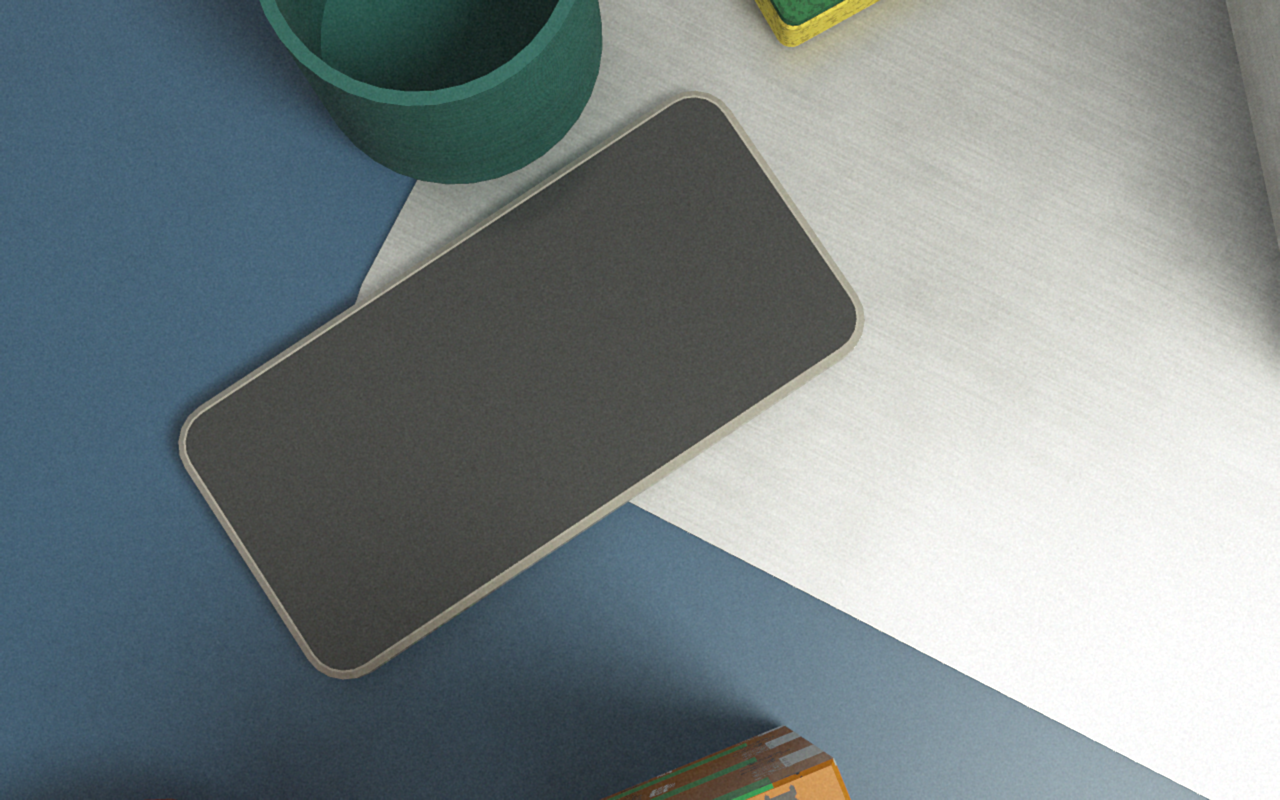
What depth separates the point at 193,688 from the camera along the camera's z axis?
546 millimetres

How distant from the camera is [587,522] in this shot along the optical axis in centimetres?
53.8

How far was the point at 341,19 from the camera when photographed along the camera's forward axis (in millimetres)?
556

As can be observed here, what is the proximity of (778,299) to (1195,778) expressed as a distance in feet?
0.482

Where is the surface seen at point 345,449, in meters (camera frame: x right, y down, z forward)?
(-0.069, 0.012, 0.540)

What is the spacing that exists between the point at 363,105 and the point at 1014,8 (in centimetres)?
16.7

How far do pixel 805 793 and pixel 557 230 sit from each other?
230 mm

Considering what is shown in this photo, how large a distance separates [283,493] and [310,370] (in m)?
0.029

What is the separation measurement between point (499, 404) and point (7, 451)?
0.393 ft

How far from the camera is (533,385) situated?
54.1 centimetres

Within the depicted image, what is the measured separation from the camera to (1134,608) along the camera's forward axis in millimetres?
540

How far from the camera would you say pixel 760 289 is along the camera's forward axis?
0.542 meters

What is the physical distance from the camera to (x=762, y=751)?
0.453m

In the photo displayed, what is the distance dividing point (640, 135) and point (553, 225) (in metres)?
0.030

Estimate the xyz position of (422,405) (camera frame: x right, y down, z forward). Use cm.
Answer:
(-5.1, 0.1, 54.1)

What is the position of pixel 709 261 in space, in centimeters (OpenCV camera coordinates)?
(1.6, -3.3, 54.3)

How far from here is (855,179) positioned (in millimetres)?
553

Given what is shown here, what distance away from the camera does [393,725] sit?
0.544 meters
